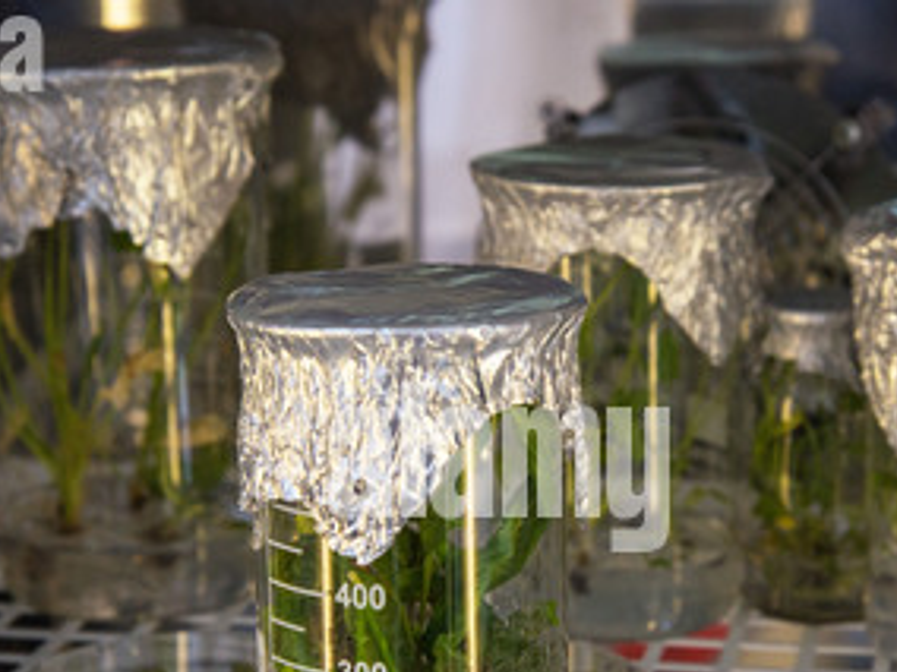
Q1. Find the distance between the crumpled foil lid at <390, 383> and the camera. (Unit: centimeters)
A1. 85.7 centimeters.

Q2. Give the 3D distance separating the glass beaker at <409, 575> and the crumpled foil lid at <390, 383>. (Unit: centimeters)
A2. My estimate is 5.4 centimeters.

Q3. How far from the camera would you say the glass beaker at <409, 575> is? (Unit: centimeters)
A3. I'd estimate 88.1 centimeters.

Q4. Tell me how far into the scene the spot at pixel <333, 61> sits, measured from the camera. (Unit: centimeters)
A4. Estimated at 126.7 centimeters.

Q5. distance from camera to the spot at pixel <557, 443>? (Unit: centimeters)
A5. Somewhere near 89.4 centimeters.

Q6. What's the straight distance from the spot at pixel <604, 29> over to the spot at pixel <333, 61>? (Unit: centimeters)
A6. roughly 10.1 centimeters

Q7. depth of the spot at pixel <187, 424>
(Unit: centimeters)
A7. 112.0 centimeters from the camera.

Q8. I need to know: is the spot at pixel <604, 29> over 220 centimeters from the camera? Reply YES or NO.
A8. NO

